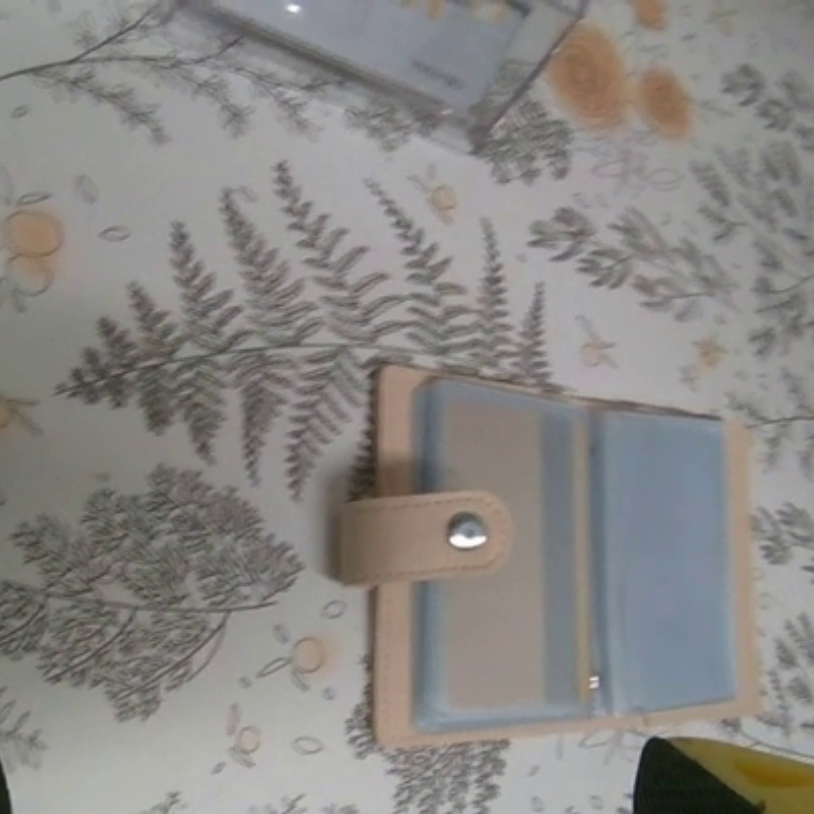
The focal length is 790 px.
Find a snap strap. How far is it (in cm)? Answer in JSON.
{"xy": [431, 536], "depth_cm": 19.4}
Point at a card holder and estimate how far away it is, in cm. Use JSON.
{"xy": [563, 559], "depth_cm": 23.8}
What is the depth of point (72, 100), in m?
0.190
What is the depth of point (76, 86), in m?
0.191
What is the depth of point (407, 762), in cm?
21.4
